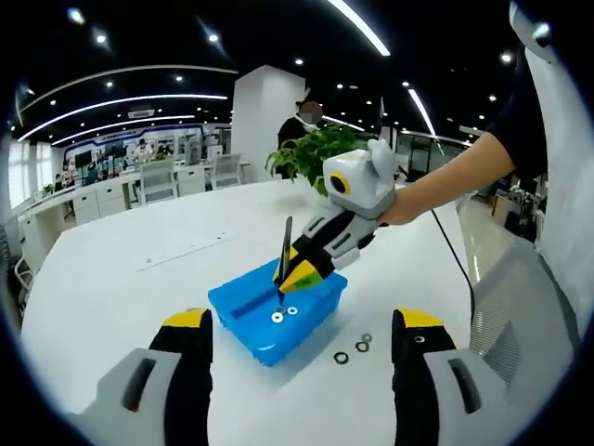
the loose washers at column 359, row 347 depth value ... 0.22 meters.
